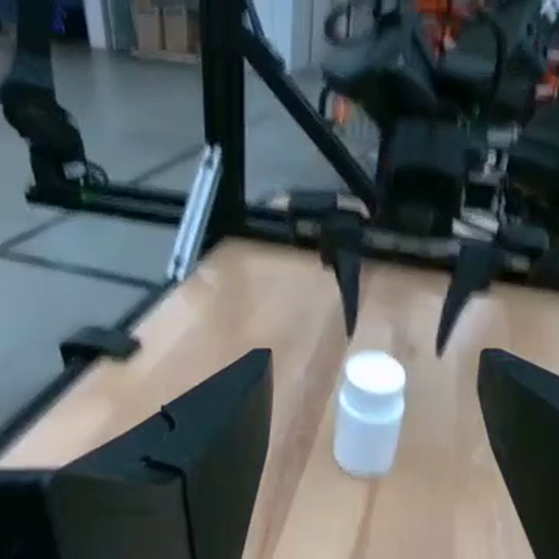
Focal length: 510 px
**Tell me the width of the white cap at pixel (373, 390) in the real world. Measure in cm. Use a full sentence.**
To grasp the white cap at pixel (373, 390), the gripper must open about 3.4 cm.

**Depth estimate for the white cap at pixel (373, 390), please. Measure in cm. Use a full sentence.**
The camera sees the white cap at pixel (373, 390) at a depth of 28.6 cm.

